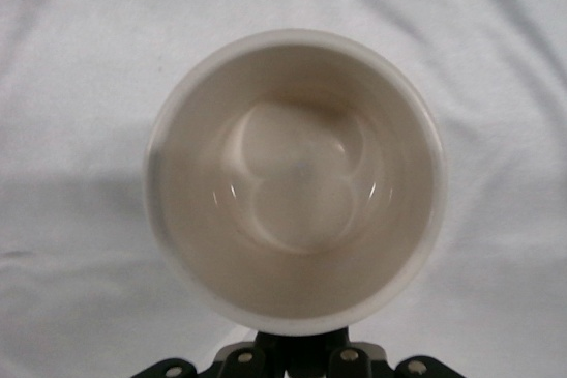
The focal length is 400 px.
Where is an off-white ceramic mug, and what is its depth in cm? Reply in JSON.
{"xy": [295, 177], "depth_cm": 20.7}
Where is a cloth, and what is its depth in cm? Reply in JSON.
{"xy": [525, 30], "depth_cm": 29.4}
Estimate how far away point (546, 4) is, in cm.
29.3
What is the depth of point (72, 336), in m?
0.318
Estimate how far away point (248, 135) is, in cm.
20.5
